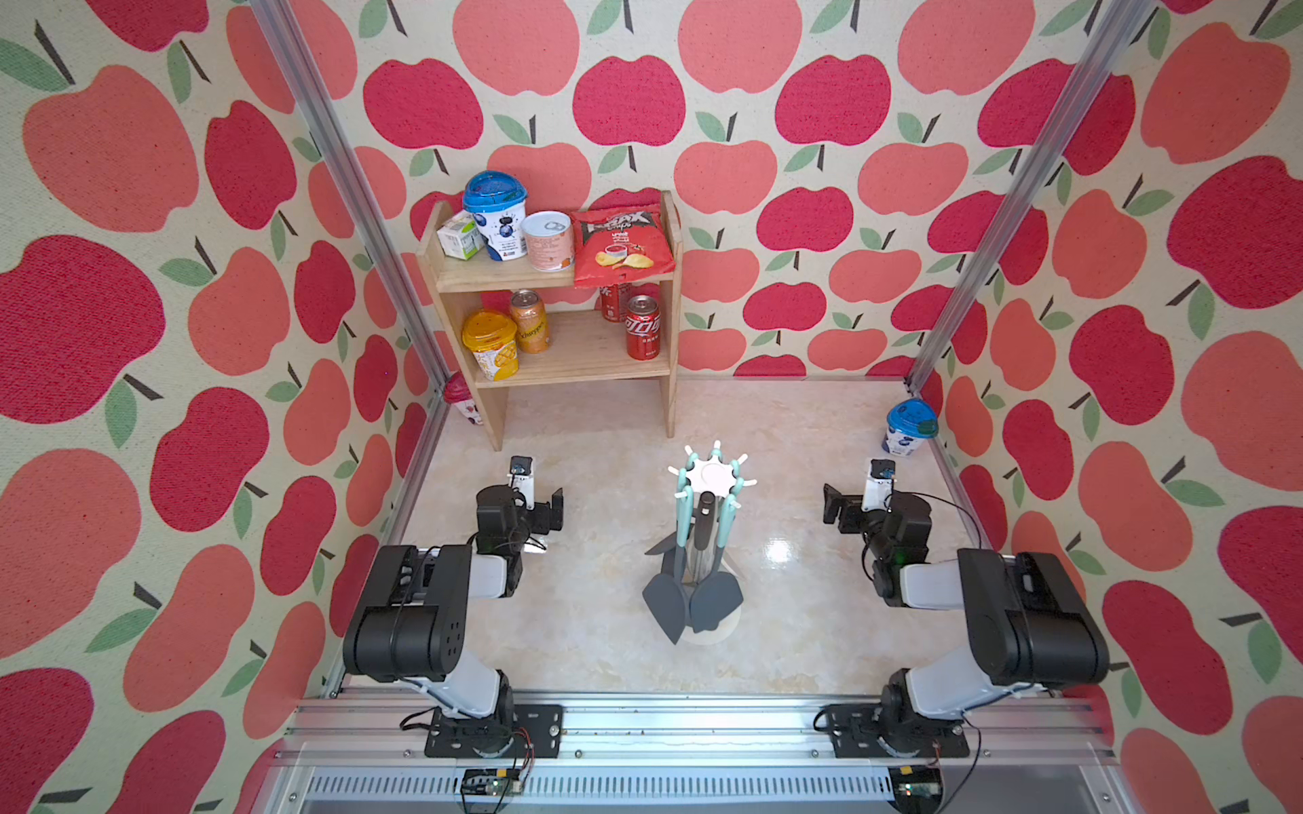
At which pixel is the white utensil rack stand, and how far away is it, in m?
(708, 498), 0.546 m
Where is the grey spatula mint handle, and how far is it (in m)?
(721, 595), 0.774 m
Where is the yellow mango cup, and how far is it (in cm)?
(495, 354), 88.0 cm
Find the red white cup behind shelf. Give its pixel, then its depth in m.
(457, 392), 1.070 m
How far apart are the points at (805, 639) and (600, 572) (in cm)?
37.6
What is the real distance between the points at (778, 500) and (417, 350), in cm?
88.8
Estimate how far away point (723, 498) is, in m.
0.557
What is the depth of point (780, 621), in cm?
86.5
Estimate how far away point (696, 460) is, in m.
0.592
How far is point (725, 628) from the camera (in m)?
0.847
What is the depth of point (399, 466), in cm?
108.6
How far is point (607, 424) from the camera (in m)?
1.145
